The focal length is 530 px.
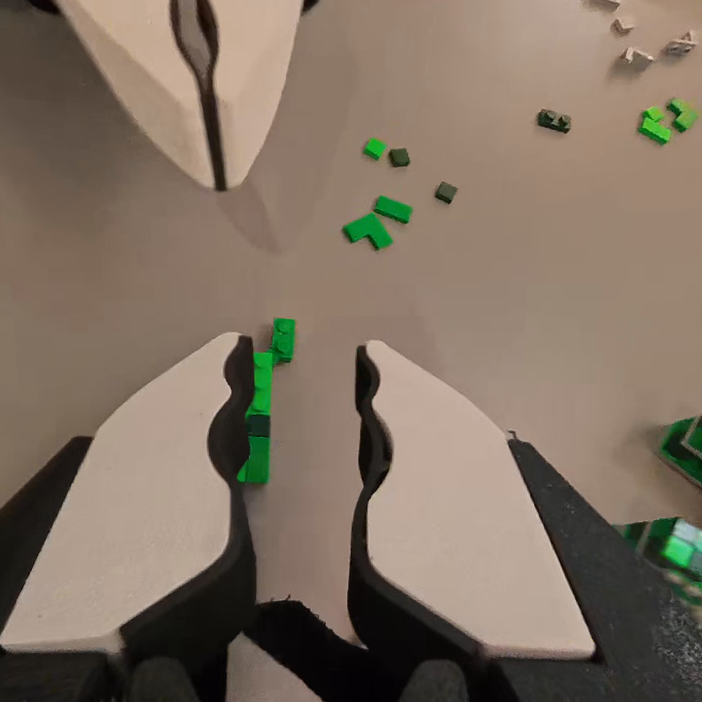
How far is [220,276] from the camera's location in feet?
0.71

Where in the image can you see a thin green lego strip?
(261, 409)

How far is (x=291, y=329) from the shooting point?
207mm

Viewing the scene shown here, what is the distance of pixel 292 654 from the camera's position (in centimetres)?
17.9

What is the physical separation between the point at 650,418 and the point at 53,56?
30.7cm

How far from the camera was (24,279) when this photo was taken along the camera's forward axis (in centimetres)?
19.6

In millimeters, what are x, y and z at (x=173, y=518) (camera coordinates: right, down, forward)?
(-26, 25, 74)

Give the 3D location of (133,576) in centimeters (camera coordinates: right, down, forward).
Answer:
(-2.9, 3.0, 6.5)

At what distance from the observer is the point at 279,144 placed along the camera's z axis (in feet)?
0.81

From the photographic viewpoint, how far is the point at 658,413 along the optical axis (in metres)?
0.25

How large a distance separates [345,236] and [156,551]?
0.19 metres

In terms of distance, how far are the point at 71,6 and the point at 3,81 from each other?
13.9 centimetres

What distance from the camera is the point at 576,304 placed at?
26.0 centimetres

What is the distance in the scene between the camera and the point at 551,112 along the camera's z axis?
28.9 centimetres
